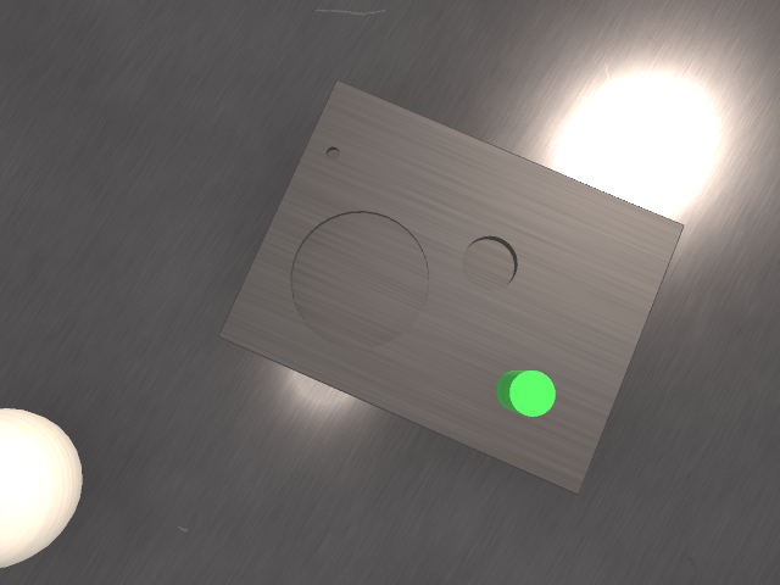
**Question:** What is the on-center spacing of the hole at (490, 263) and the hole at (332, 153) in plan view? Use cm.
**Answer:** 7.1 centimeters

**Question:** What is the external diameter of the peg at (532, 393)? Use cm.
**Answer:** 1.4 centimeters

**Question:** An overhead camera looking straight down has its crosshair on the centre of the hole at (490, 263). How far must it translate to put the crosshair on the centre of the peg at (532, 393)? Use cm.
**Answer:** 4.7 centimeters

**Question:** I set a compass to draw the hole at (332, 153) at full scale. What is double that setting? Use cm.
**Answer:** 0.5 centimeters

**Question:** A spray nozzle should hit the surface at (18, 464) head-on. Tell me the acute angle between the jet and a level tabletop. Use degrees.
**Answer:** 41 degrees

